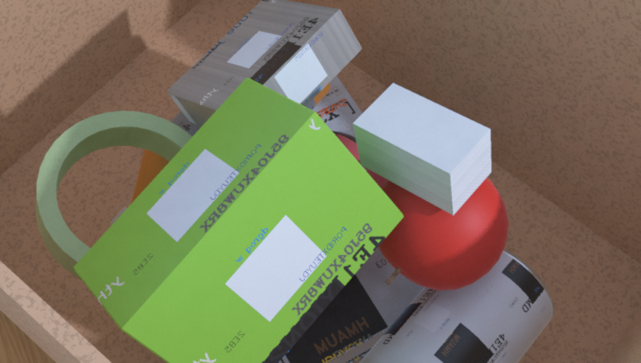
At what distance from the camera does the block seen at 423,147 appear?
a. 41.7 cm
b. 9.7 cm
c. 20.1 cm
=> a
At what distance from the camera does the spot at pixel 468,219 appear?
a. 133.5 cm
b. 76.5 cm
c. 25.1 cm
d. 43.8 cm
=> d
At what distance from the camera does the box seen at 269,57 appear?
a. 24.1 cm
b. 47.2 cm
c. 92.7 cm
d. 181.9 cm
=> b
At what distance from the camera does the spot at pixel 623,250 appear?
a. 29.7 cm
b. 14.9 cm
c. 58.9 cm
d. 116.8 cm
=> c
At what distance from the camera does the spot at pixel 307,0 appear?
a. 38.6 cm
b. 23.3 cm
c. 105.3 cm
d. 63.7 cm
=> d
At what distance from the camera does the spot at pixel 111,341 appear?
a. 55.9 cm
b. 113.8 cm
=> a
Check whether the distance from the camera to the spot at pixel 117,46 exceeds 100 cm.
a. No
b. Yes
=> a
